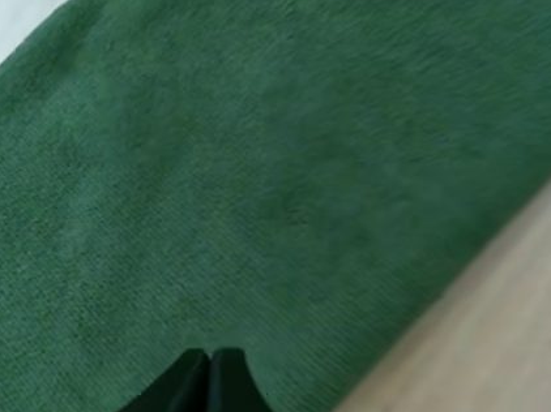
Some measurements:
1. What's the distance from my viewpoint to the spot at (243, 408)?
That's 0.083 meters.
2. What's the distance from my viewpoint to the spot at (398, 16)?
That's 0.193 meters.
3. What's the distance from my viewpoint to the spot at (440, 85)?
That's 0.181 meters.
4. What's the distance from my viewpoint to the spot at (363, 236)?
That's 0.171 meters.
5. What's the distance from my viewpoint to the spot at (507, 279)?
That's 0.170 meters.
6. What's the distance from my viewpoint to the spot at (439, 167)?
That's 0.172 meters.
